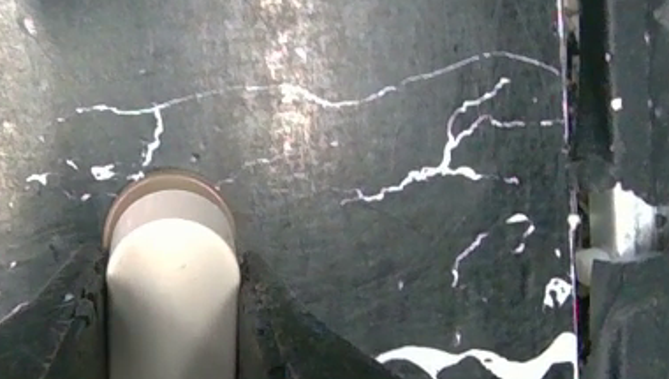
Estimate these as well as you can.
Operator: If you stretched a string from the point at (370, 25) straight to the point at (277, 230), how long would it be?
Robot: approx 4.8 centimetres
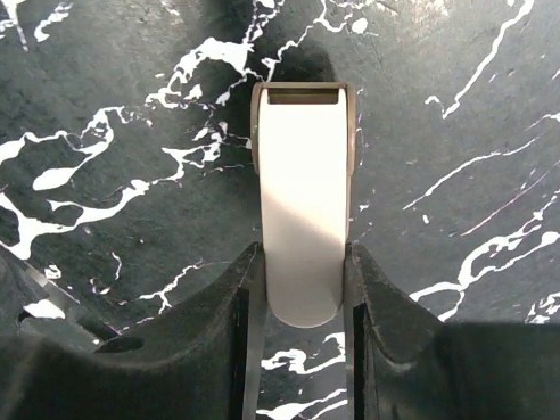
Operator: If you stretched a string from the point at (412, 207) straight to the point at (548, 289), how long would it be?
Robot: approx 8.7 centimetres
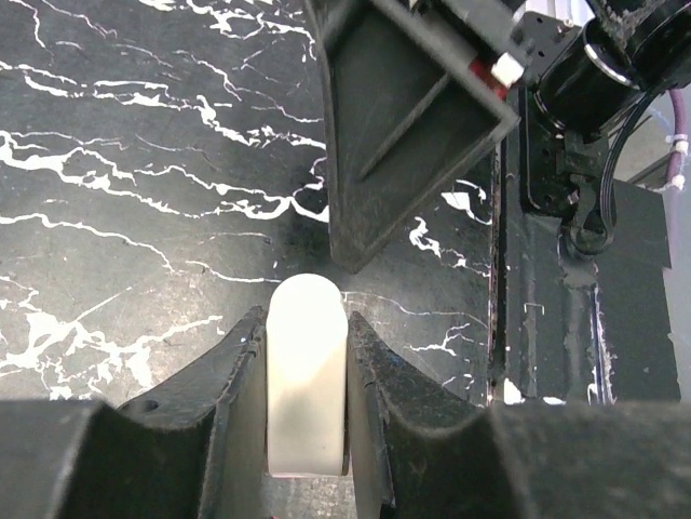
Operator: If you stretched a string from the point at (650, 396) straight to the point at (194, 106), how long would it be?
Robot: approx 33.9 centimetres
